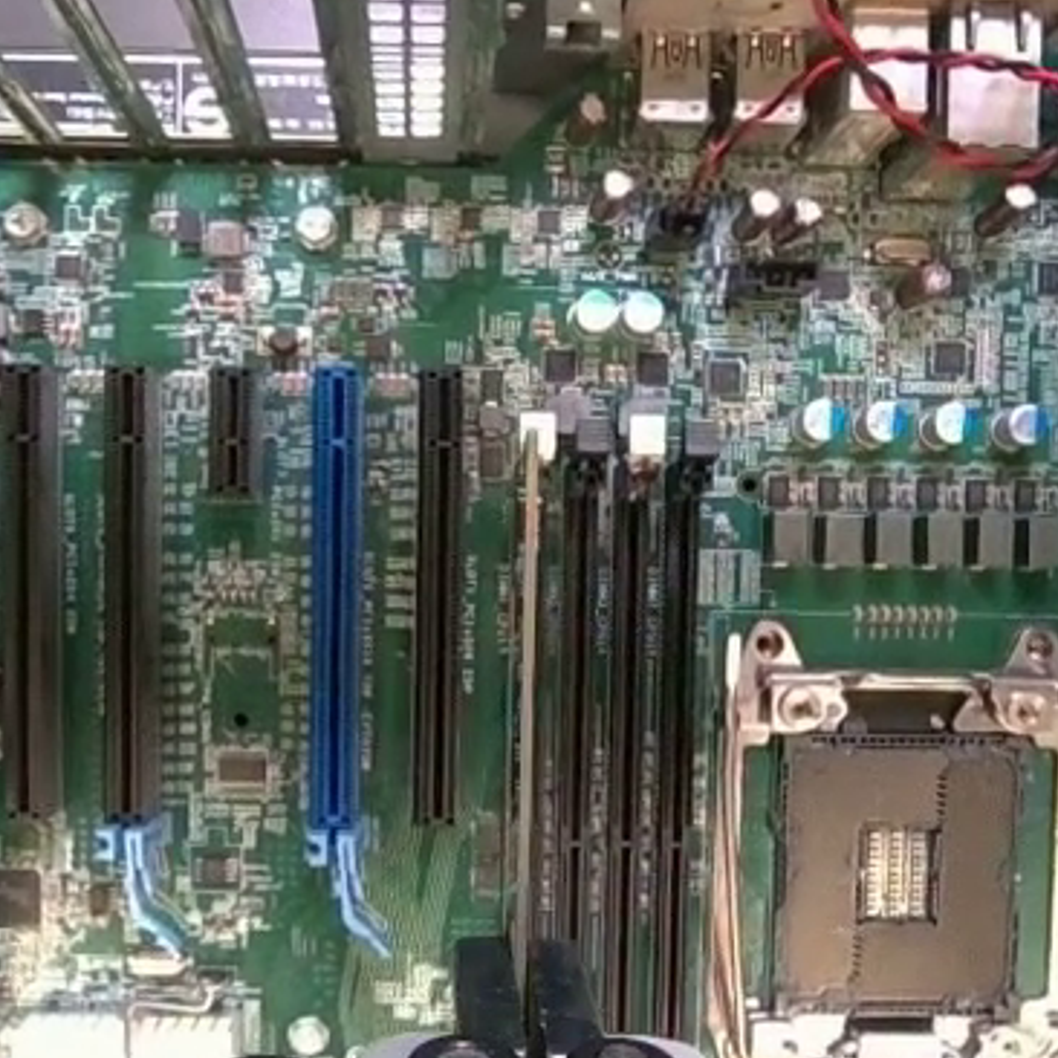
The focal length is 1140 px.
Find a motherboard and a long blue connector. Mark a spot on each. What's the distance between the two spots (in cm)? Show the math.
Motherboard: at (328, 573), depth ≈ 22.0 cm
Long blue connector: at (333, 819), depth ≈ 22.1 cm
Difference in the image plane ≈ 4.8 cm
Depth difference = 22.1 − 22.0 = 0.1 cm
Total distance = √(difference in the image plane² + depth difference²) = √(4.8² + 0.1²) = 4.8 cm
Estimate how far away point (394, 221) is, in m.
0.226
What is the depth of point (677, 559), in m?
0.226
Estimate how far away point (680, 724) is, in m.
0.228
